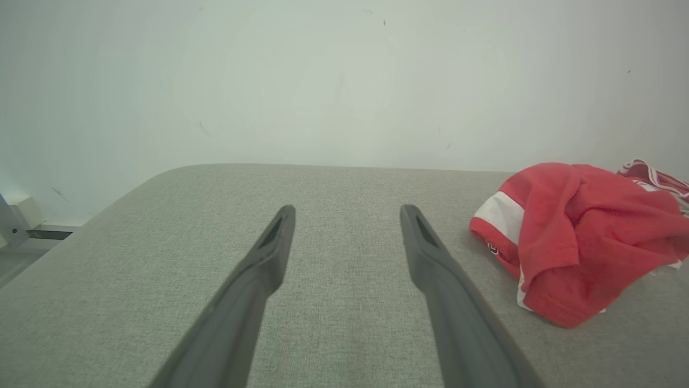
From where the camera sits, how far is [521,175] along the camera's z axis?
260 mm

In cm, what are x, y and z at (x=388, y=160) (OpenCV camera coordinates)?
(11.3, -11.1, 64.4)

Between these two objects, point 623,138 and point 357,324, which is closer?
point 357,324

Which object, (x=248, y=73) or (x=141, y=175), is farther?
(x=141, y=175)

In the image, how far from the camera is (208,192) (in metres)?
0.38

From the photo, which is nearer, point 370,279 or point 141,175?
point 370,279

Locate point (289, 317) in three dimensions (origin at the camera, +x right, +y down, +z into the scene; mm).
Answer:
(-43, 90, 207)

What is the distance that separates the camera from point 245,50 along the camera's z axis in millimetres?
534

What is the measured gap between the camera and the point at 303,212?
12.76 inches

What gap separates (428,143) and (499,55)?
9.10 inches

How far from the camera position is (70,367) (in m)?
0.17

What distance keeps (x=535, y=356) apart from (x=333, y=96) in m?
0.55

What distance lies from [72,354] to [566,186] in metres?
0.42

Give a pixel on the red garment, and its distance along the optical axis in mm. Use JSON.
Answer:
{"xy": [576, 237], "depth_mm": 191}

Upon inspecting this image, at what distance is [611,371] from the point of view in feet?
0.58

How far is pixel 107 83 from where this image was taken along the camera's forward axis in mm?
561

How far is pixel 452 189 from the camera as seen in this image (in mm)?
389

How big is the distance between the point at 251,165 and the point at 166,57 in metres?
0.33
